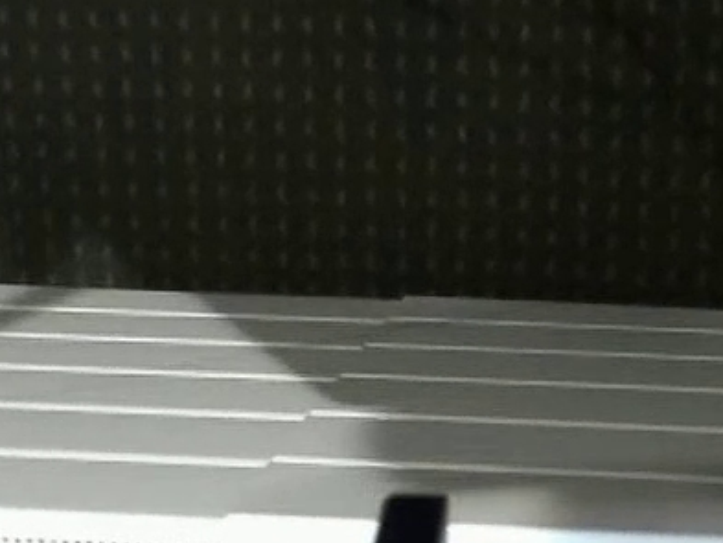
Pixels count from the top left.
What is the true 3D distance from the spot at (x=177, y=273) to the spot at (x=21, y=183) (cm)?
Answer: Around 13.6 cm.
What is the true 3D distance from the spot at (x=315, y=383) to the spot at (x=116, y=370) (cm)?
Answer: Around 12.0 cm.
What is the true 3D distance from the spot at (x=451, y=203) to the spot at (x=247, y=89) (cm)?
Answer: Around 17.2 cm.
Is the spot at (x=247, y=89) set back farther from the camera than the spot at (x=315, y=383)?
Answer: Yes.
